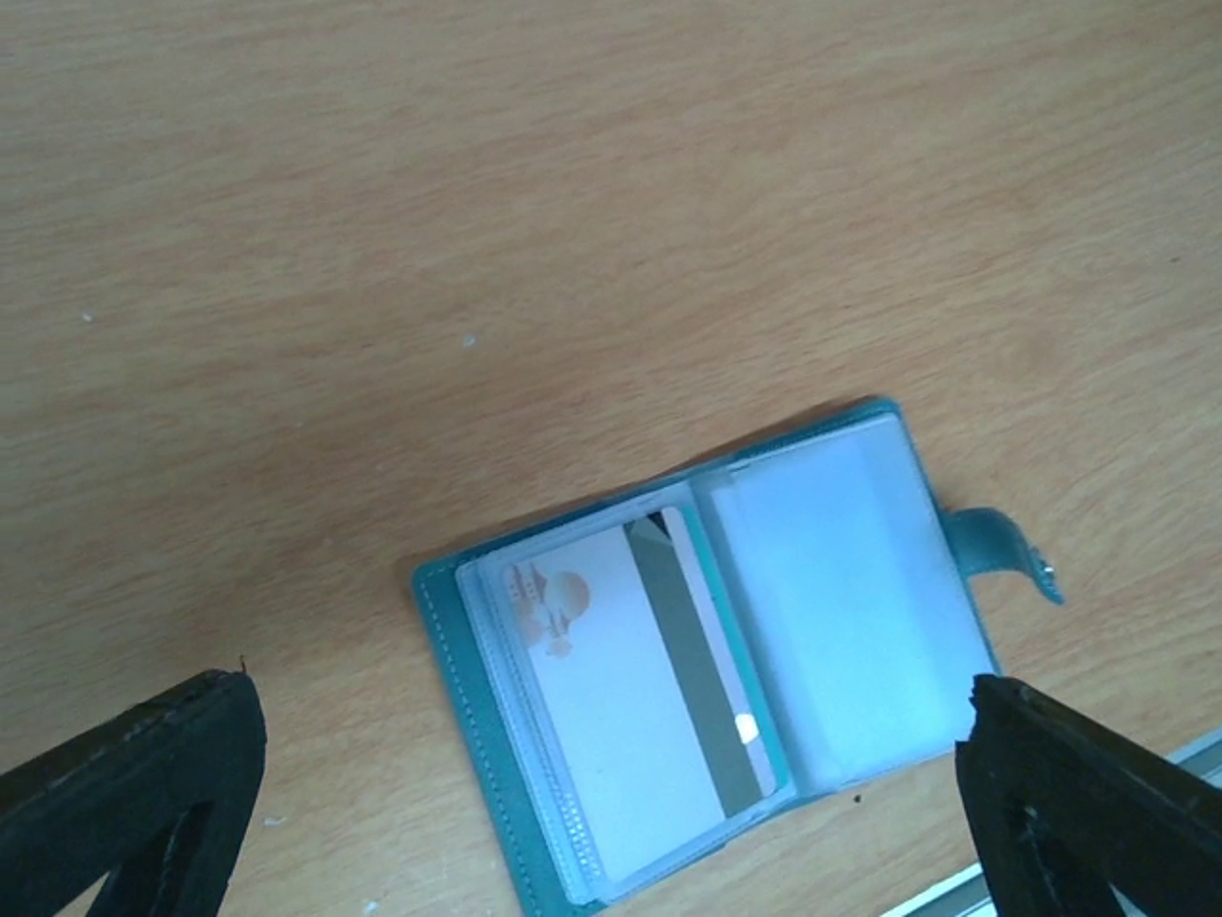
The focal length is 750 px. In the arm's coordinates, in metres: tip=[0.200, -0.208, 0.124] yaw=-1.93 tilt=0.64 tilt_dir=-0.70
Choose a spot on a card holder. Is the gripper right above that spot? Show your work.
Card holder: at (722, 644)
Spot straight below the gripper: (516, 640)
Gap right in the image ~ 0.058 m
Gap up in the image ~ -0.002 m
Image right, in the arm's axes = (cos(yaw), sin(yaw)) = (cos(-1.93), sin(-1.93)) = (-0.352, -0.936)
Image up, in the arm's axes = (-sin(yaw), cos(yaw)) = (0.936, -0.352)
Move = gap right * image right + gap up * image up = 0.058 * (-0.352, -0.936) + (-0.002) * (0.936, -0.352) = (-0.022, -0.054) m
Target = tip + move = (0.200, -0.208) + (-0.022, -0.054) = (0.178, -0.262) m
Length of the move = sqrt((-0.022)**2 + (-0.054)**2) = 0.058 m
Lined up (within 0.02 m)? 0.058 >= 0.02, so no
